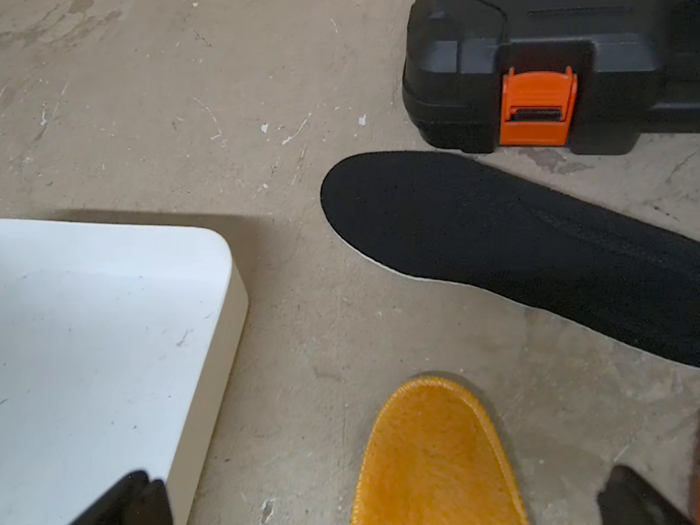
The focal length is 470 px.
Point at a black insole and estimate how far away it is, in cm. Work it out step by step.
Position in the image: (444, 218)
Endpoints: (530, 306), (565, 195)
Size in the image = √((565 − 530)² + (306 − 195)²) = 116 px
True size ≈ 6.4 cm
Distance = focal length × true size ÷ size in the image = 470 × 6.4 ÷ 116 = 25.9 cm
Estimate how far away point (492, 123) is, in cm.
25.9
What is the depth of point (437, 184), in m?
0.28
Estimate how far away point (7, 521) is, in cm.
23.3
